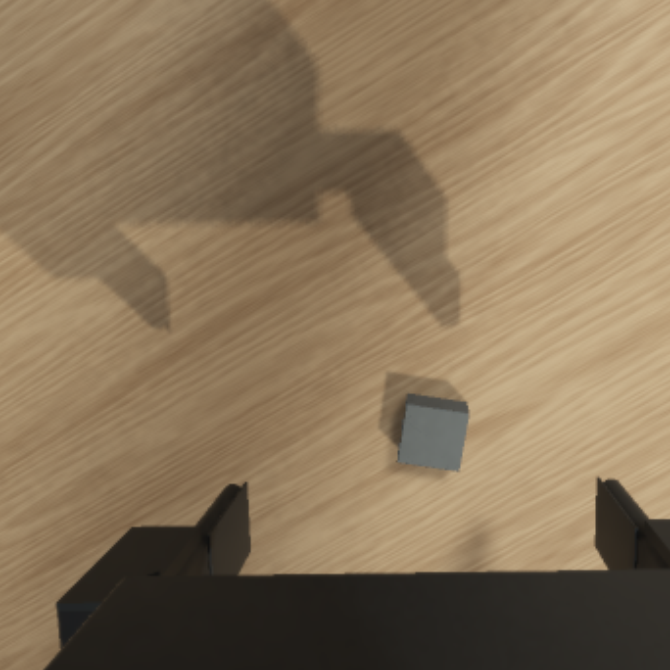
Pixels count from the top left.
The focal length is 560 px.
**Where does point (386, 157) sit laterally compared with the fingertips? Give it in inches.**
That's 0.5 in to the left.

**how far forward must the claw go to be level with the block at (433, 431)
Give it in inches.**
2.4 in more.

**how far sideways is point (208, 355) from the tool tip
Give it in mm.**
89 mm to the left or so.

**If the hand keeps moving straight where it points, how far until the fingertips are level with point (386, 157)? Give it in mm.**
Point (386, 157): 70 mm.

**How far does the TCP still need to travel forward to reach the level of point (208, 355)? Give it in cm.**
Roughly 7.4 cm.

